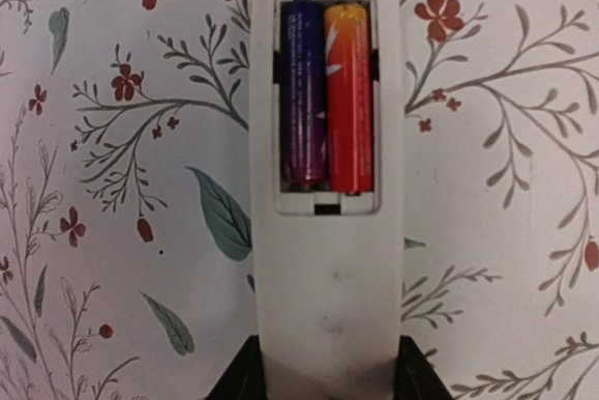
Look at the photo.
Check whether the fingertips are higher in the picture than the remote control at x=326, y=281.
No.
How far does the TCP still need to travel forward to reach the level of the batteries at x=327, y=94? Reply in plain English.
1.6 cm from the fingertips.
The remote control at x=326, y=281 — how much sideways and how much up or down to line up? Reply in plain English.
Shift it 0.1 cm left and 3.1 cm up.
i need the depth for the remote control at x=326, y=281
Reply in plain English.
The depth is 7.9 cm.
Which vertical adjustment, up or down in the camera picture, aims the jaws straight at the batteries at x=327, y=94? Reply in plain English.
Up, in its own frame.
